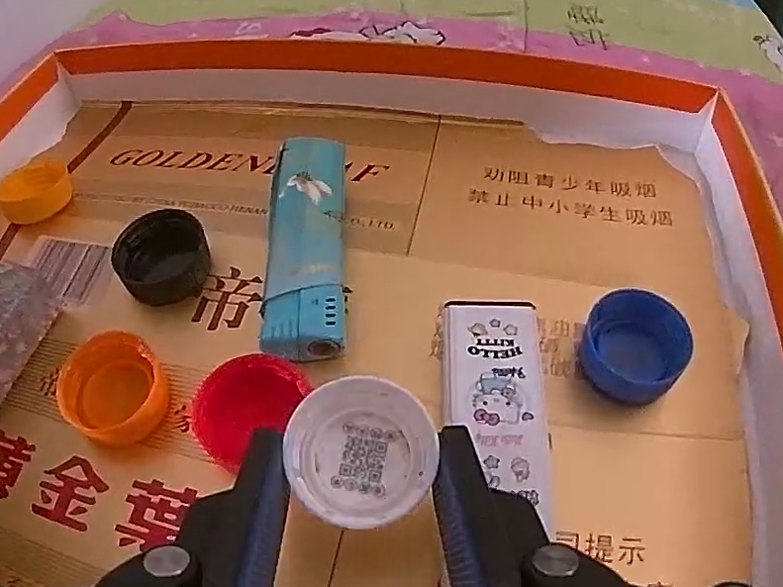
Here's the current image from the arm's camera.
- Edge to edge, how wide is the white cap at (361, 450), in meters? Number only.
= 0.030
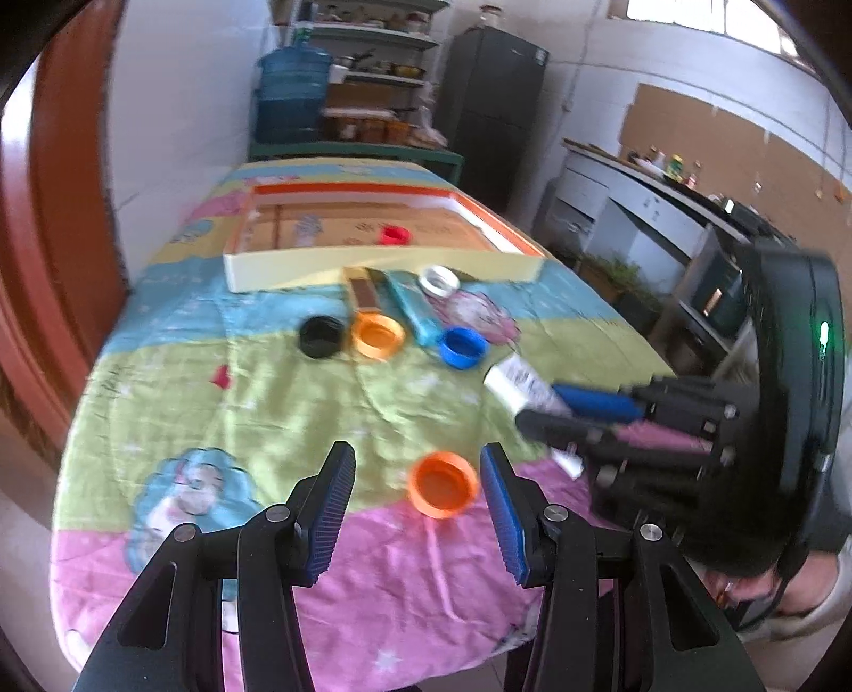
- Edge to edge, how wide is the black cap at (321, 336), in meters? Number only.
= 0.030
